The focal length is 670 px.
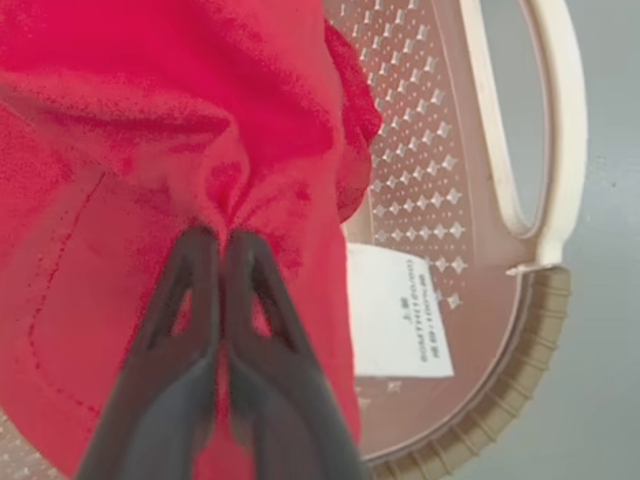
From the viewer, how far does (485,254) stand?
22.4 centimetres

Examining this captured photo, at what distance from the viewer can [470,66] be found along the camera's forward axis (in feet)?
0.732

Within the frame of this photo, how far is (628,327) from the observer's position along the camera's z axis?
434 mm

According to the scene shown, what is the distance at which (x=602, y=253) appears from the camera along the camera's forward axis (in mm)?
424

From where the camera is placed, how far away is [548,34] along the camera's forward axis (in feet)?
0.599

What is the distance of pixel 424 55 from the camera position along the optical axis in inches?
9.75
